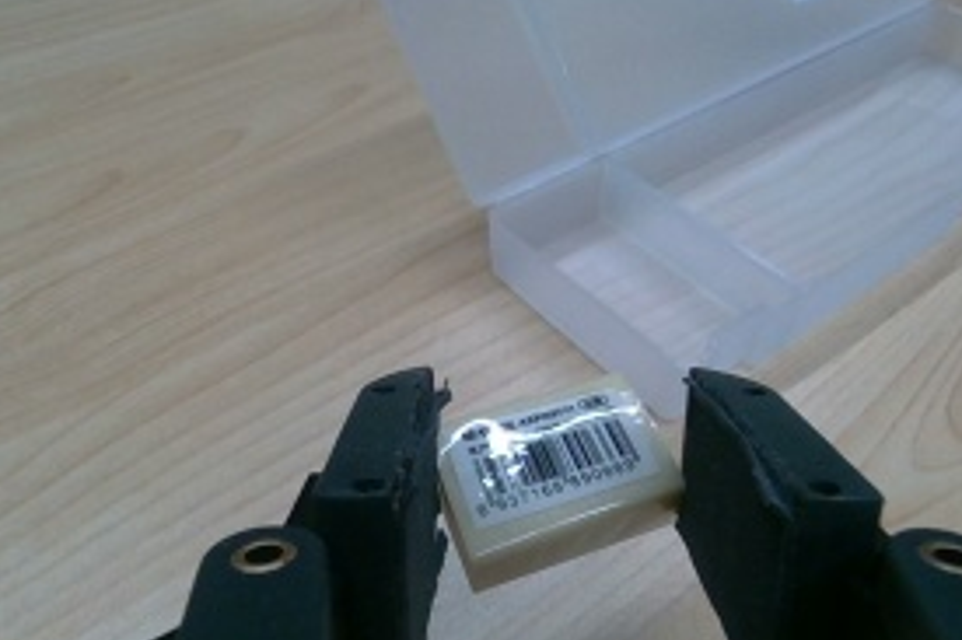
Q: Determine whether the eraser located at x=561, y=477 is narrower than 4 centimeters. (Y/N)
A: Y.
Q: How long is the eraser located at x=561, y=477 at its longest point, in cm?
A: 2.9 centimeters.
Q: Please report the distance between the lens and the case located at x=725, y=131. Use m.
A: 0.244 meters.
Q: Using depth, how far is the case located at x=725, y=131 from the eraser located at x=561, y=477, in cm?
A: 19.0 centimeters.
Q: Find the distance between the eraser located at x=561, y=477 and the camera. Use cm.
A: 9.4 centimeters.
